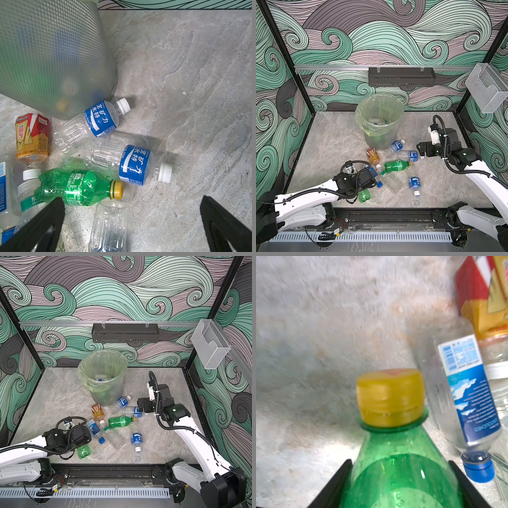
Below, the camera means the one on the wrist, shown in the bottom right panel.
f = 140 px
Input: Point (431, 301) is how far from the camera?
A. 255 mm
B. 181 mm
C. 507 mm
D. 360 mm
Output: B
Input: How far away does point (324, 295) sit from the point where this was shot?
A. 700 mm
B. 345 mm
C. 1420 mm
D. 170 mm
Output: D
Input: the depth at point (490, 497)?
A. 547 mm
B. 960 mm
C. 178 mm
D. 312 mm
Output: C
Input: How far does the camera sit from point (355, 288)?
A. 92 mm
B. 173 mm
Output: B
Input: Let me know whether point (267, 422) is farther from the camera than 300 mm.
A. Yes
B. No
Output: B
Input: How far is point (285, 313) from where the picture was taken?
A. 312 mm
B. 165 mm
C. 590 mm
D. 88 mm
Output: B
